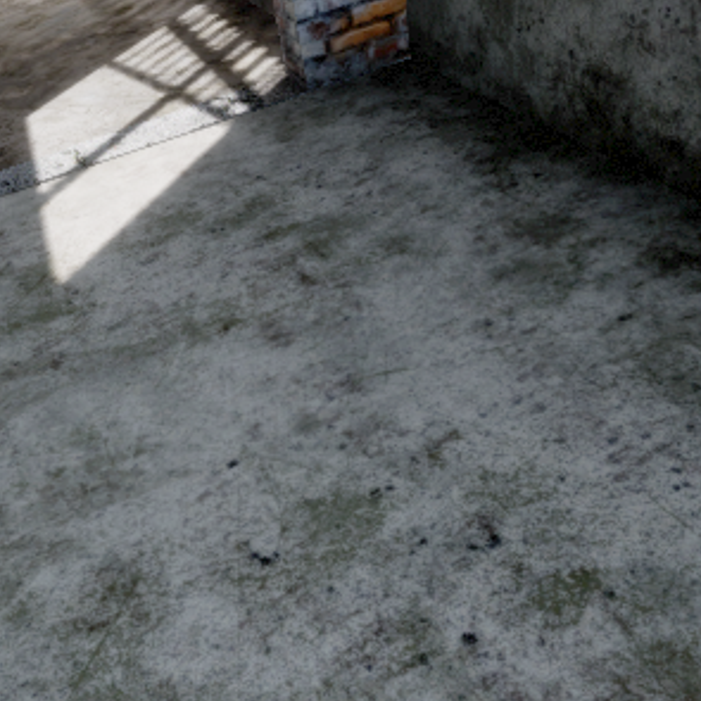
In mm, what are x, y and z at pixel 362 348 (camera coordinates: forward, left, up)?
(2061, -13, 13)

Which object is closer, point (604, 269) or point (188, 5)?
point (604, 269)

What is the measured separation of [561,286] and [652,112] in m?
0.66

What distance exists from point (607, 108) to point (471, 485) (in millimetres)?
1474

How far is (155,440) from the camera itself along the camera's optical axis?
187 centimetres

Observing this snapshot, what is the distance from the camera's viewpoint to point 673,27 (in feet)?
7.24

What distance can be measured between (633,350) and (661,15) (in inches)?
38.0

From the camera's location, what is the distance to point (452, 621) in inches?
57.4

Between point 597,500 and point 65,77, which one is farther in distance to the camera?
point 65,77

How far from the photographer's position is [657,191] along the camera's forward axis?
2464mm

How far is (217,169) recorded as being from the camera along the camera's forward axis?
3.03 metres

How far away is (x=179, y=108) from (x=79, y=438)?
2.23 m

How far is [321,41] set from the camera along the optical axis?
3.40 m

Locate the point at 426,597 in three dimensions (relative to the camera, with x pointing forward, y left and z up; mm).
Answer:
(1496, -122, -450)

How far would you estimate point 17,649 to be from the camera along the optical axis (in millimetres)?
1460

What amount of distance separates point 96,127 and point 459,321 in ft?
7.84

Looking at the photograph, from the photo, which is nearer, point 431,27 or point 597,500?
point 597,500

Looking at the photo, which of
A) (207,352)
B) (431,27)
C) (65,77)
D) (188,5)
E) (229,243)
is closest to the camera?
(207,352)

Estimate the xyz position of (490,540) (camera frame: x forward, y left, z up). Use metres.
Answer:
(1.58, -0.25, -0.36)

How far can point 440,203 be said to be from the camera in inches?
102

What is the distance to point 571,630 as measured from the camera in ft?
4.70

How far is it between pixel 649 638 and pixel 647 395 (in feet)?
1.91

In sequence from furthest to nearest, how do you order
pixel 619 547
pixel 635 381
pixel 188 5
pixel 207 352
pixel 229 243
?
pixel 188 5 → pixel 229 243 → pixel 207 352 → pixel 635 381 → pixel 619 547
